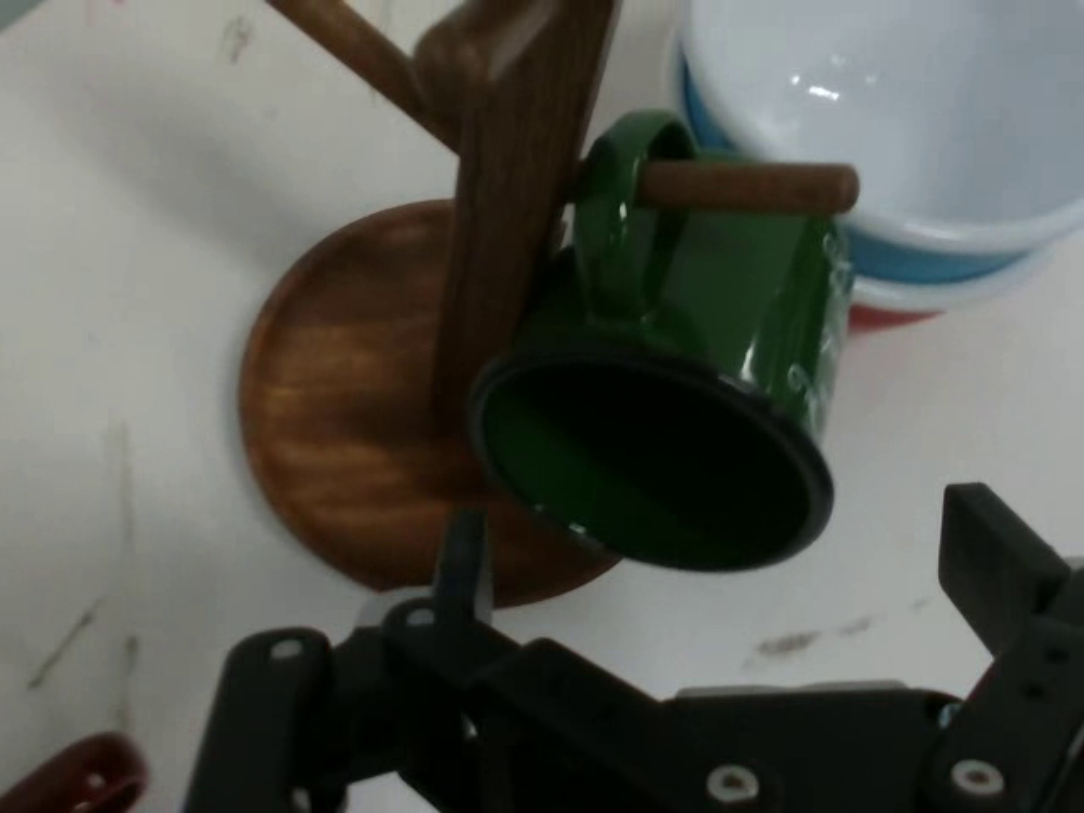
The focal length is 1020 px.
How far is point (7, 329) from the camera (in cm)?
30.0
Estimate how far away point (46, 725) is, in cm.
26.3
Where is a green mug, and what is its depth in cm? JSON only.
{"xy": [652, 410], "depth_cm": 27.4}
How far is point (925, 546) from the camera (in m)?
0.329
